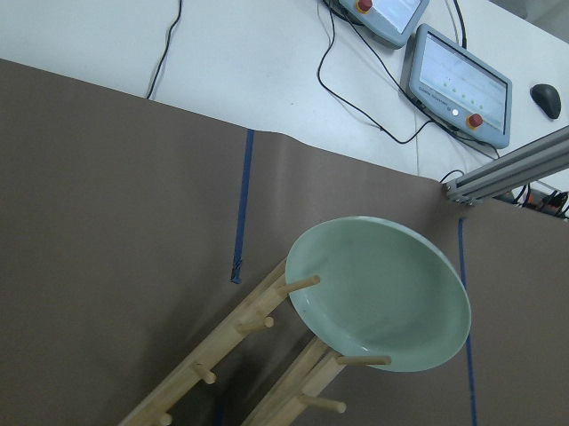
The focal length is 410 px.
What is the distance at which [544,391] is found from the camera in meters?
0.697

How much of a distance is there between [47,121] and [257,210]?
27.3cm

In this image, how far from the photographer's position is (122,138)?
0.512 m

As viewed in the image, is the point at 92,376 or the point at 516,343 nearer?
the point at 92,376

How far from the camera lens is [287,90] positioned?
2.558 feet

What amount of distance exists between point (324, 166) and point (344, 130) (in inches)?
8.34

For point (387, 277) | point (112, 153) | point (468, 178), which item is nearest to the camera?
point (387, 277)

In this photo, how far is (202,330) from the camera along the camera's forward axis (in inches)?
19.15

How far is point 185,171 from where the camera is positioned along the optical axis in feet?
1.754

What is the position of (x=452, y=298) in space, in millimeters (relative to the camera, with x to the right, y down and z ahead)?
(151, 76, 371)

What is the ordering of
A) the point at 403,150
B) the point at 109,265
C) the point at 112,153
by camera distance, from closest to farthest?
the point at 109,265
the point at 112,153
the point at 403,150

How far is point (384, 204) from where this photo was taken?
66.1 centimetres

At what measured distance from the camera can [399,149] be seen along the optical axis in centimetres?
86.2

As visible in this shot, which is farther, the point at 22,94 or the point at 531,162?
the point at 531,162

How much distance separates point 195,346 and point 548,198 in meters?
0.878

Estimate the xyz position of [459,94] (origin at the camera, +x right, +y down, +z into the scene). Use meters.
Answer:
(0.403, -0.278, 0.951)

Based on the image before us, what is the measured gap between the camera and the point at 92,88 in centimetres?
51.4

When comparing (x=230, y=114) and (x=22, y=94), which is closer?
(x=22, y=94)

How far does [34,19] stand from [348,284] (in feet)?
1.972

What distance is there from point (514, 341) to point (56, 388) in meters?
0.684

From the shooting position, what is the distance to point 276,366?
51.0 cm

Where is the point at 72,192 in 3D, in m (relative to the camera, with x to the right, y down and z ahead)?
(-0.241, -0.026, 0.470)

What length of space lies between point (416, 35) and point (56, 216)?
86.4 centimetres
